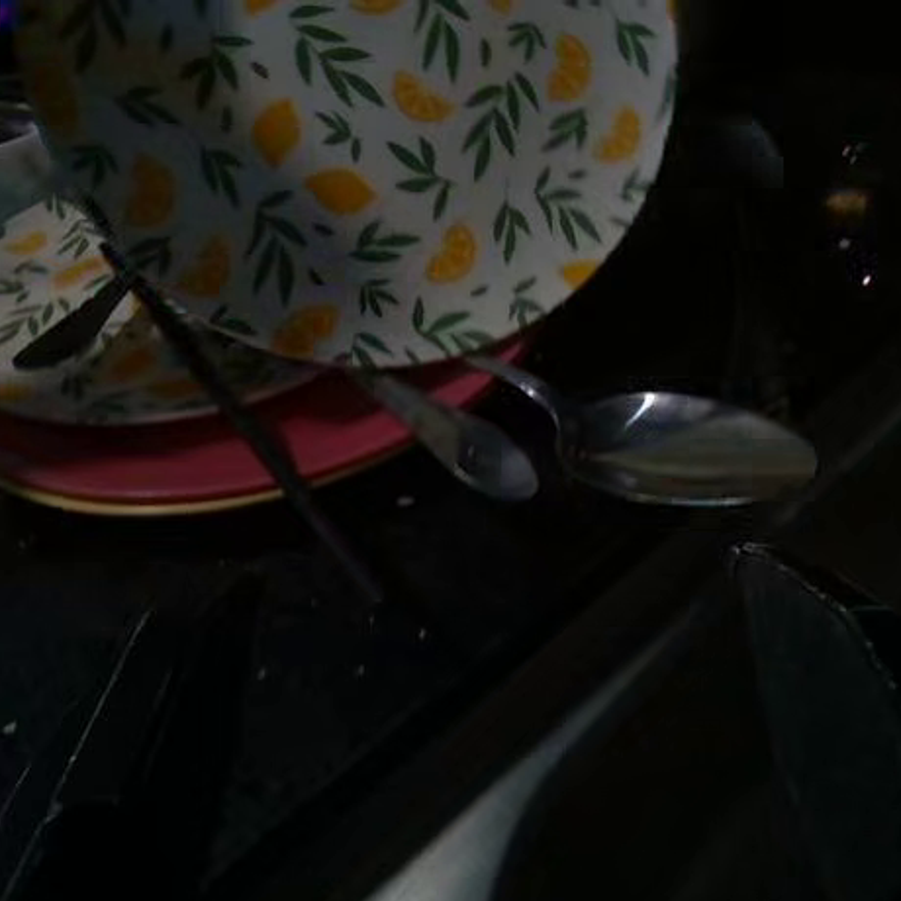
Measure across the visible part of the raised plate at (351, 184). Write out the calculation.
True size ≈ 17.4 cm
Edges: (79, 184), (651, 184)
Size in pixels = 651 - 79 = 572 px
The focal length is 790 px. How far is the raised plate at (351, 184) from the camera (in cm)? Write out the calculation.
Distance = focal length * true size / size in pixels = 790 * 17.4 / 572 = 24.0 cm
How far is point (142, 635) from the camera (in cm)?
7.9
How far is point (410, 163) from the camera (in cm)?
24.5
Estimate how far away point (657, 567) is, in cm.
21.2
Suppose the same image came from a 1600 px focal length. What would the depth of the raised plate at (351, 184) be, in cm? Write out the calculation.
Distance = focal length * true size / size in pixels = 1600 * 17.4 / 572 = 48.7 cm
